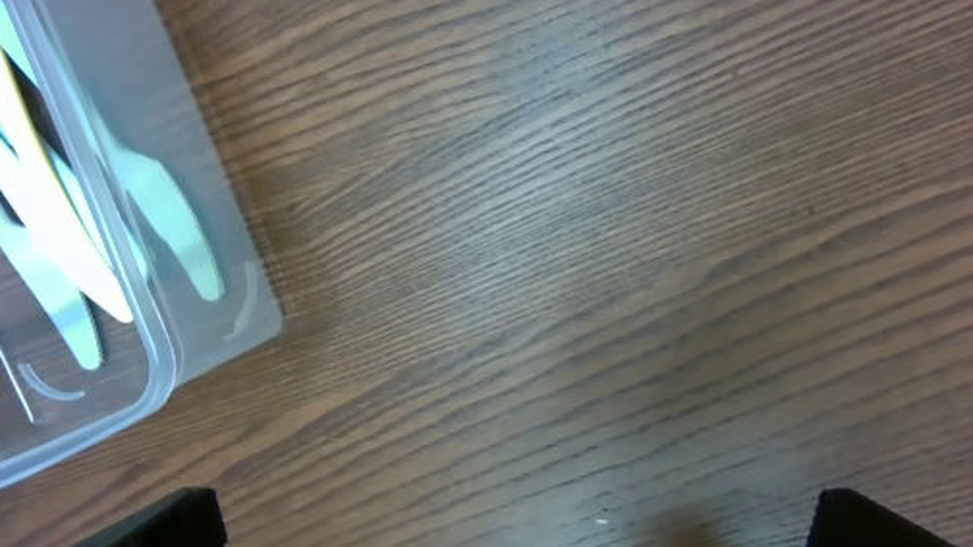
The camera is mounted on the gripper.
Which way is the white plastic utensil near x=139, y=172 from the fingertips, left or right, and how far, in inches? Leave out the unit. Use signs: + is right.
-7.1
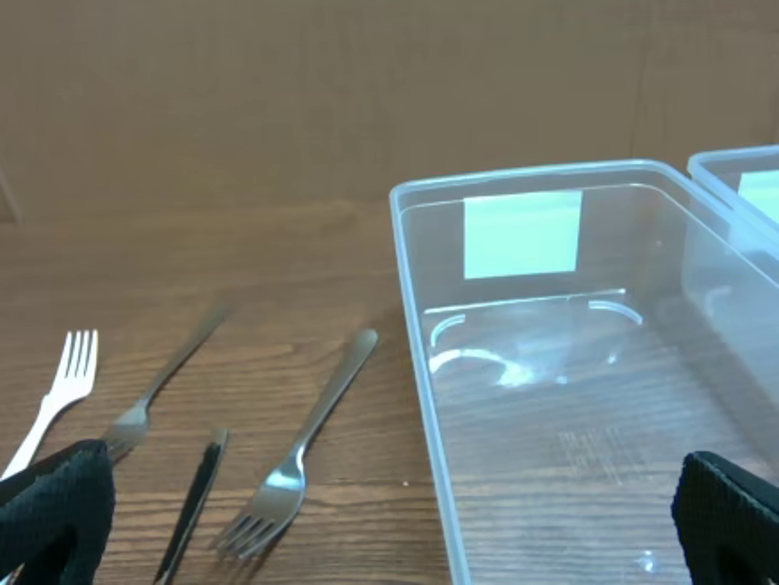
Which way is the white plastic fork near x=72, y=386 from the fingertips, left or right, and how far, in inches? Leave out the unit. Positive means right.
-8.5
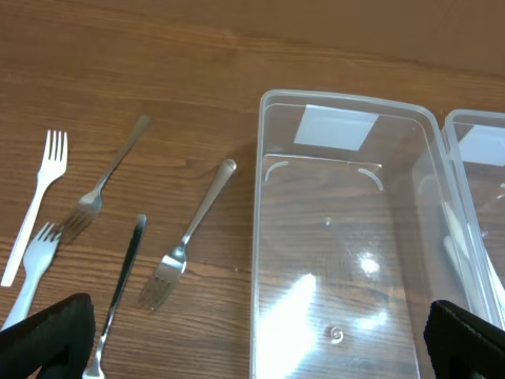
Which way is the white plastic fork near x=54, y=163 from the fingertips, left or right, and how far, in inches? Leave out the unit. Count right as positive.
-9.2
